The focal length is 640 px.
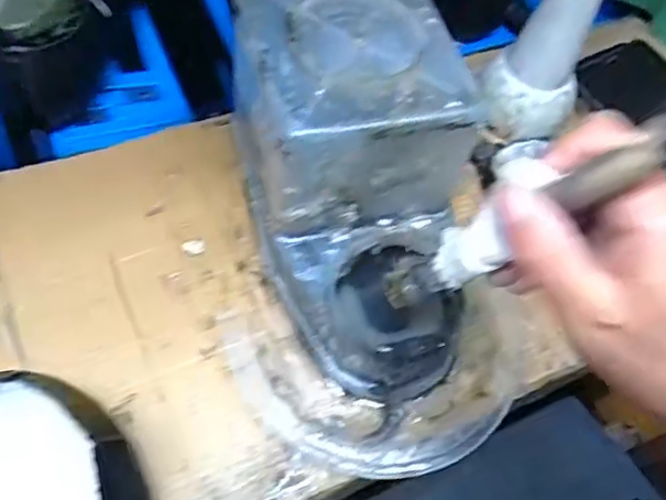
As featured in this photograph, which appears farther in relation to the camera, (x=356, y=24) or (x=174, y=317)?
(x=174, y=317)

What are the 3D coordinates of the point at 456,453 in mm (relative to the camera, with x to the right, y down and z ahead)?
(61, 101, 319)

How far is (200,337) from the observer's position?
34.0 centimetres

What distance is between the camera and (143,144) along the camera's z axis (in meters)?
0.404

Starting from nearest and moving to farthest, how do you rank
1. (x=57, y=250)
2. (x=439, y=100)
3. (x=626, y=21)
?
1. (x=439, y=100)
2. (x=57, y=250)
3. (x=626, y=21)

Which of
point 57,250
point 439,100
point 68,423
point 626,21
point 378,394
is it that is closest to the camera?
point 68,423

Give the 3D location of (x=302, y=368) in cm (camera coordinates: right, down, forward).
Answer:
(-1.6, 6.1, 33.6)

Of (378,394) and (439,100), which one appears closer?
(439,100)

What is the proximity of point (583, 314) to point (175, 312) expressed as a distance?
211 millimetres

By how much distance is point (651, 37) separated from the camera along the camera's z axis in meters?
0.514

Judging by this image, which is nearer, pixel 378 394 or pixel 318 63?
pixel 318 63

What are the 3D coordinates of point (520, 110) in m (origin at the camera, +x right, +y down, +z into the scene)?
(0.123, -0.091, 0.417)

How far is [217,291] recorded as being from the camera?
35.3cm

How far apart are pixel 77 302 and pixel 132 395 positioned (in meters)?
0.061

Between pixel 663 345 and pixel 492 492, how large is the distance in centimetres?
29.3

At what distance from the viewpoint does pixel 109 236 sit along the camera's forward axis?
365mm

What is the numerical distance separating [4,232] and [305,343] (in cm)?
17.6

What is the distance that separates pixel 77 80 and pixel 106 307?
18.4cm

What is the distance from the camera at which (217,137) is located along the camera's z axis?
1.343ft

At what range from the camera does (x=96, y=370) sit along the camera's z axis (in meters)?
0.327

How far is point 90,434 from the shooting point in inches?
10.00

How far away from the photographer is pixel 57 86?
43.2 centimetres
